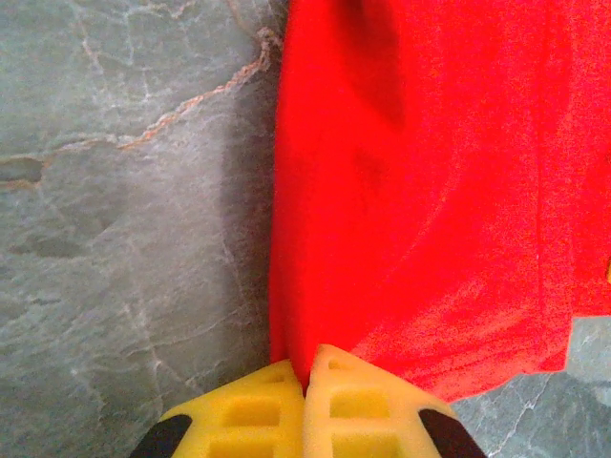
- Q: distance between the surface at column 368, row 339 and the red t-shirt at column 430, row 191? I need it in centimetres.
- I'd say 5.0 cm.
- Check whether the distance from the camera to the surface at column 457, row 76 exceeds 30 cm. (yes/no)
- No.
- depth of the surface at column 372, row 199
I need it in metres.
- It's roughly 0.110 m from the lens.
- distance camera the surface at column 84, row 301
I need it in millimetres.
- Looks like 69 mm.
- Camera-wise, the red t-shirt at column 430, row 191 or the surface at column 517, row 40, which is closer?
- The red t-shirt at column 430, row 191 is closer to the camera.
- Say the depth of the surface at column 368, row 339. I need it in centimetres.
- The camera is 10.8 cm from the surface at column 368, row 339.
